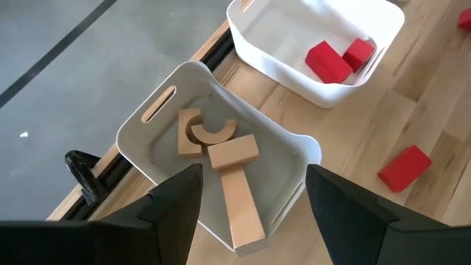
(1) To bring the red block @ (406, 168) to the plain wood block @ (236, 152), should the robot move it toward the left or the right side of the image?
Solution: Left
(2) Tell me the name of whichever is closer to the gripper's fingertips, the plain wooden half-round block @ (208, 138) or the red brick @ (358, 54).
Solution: The plain wooden half-round block
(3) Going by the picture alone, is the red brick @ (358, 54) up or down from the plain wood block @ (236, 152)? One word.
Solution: Up
